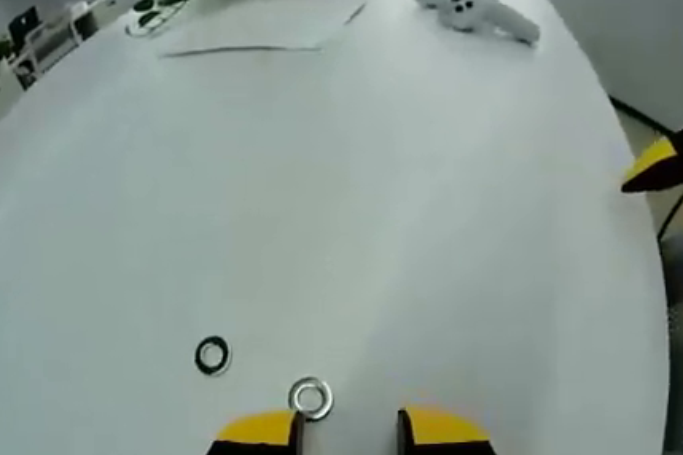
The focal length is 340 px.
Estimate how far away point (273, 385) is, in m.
0.142
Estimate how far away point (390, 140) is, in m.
0.216
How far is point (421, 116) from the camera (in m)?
0.229
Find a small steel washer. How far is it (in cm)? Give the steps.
Position in the image: (309, 384)
Edge pixels: (293, 386), (330, 409)
Size in the image = √((330 − 293)² + (409 − 386)²) = 44 px
Real size ≈ 1.9 cm
Depth = focal length × real size ÷ size in the image = 340 × 1.9 ÷ 44 = 14.7 cm
